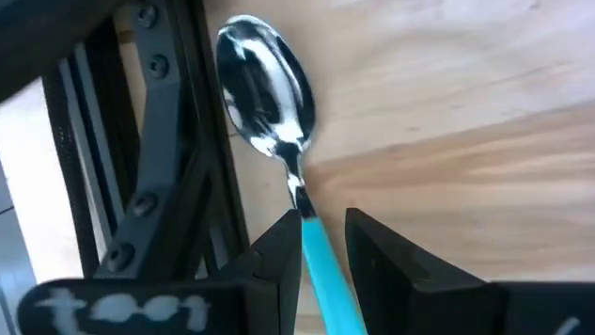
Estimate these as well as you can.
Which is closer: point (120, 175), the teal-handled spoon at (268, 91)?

The teal-handled spoon at (268, 91)

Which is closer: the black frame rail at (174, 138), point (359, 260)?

Point (359, 260)

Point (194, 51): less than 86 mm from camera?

No

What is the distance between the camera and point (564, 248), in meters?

Roughly 0.114 m

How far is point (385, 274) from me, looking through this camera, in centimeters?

Roughly 6.9 cm

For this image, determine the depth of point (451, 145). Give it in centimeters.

Roughly 12.1 cm

